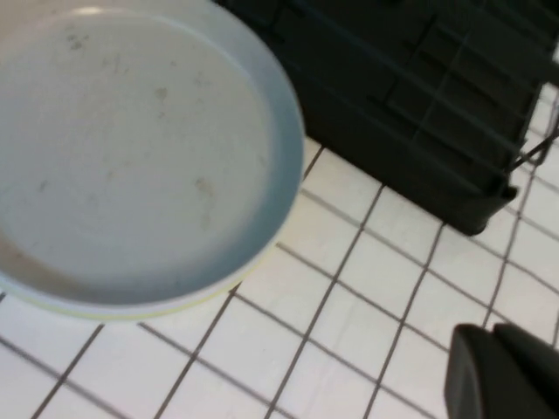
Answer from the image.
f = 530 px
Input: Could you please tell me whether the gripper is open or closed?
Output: It can't be told from this view.
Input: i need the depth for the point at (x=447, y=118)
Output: ~39.6 centimetres
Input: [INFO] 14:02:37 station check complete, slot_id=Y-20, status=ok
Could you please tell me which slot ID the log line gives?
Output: Y-20
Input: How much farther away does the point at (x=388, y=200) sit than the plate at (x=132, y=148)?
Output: ~6.6 centimetres
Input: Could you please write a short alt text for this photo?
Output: A pale plate and a black rack sit on a white surface with a dark grid of lines.
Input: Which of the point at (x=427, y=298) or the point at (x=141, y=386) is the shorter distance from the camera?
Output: the point at (x=141, y=386)
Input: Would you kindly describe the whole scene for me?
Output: A round, pale grey-blue plate lies at the left on a white surface marked with dark grid lines. A black rack-like object with slots is at the top, towards the right. A dark, blurry shape shows at the lower right edge.
